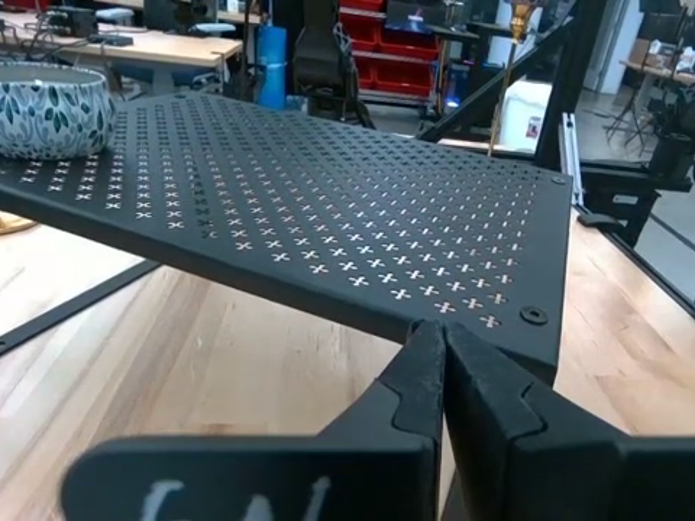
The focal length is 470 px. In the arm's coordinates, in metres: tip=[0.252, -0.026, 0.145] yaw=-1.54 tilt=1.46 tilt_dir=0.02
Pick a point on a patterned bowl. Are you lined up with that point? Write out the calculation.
Patterned bowl: pixel (35, 104)
Spot straight below the gripper: below the image
Offset right in the image ≈ -0.178 m
Offset up in the image ≈ 0.127 m
Image right, in the arm's axes = (cos(yaw), sin(yaw)) = (cos(-1.54), sin(-1.54)) = (0.031, -1.000)
Image up, in the arm's axes = (-sin(yaw), cos(yaw)) = (1.000, 0.031)
Move = offset right × image right + offset up × image up = -0.178 × (0.031, -1.000) + 0.127 × (1.000, 0.031) = (0.121, 0.182) m
Goal = tip + move = (0.252, -0.026) + (0.121, 0.182) = (0.373, 0.156) m
Length of the move = √(0.121² + 0.182²) = 0.219 m
Lined up (within 0.02 m)? 0.219 ≥ 0.02, so no
